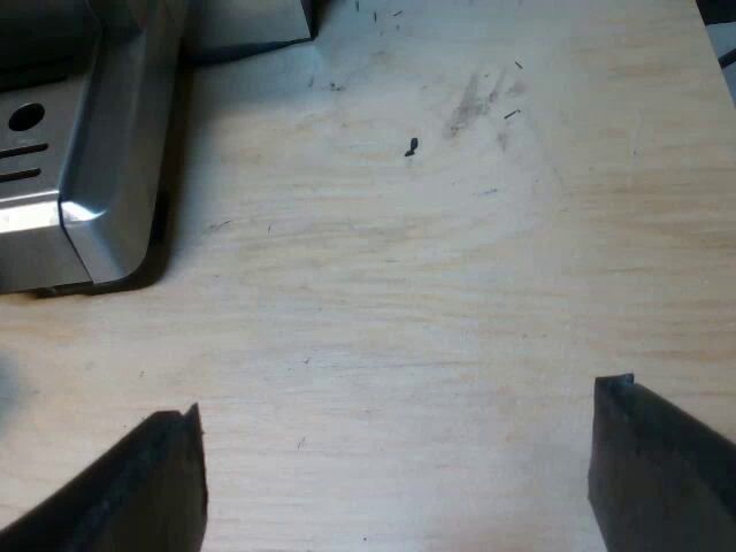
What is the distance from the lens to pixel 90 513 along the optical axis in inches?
3.00

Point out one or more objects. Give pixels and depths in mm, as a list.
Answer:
- table [460, 286]: 326 mm

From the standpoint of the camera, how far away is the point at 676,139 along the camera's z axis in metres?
0.350

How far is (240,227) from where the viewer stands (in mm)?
367

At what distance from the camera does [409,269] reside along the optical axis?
13.20 inches

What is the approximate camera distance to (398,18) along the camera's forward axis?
0.432 m

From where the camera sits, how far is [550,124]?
0.368m

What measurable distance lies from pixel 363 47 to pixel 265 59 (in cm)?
6.2

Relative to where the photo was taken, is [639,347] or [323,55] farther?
[323,55]

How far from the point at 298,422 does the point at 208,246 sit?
0.113m

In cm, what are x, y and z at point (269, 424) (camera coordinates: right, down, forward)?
(-4.7, 5.9, 30.4)

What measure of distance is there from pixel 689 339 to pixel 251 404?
18.8 cm

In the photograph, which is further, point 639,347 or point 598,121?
point 598,121

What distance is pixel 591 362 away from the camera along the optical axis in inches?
11.64

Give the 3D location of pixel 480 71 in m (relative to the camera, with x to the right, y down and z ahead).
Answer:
(0.057, -0.122, 0.397)

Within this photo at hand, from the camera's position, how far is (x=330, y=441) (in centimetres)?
29.6

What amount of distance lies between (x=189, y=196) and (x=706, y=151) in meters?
0.266

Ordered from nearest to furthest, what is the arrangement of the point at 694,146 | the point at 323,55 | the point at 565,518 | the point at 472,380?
1. the point at 565,518
2. the point at 472,380
3. the point at 694,146
4. the point at 323,55
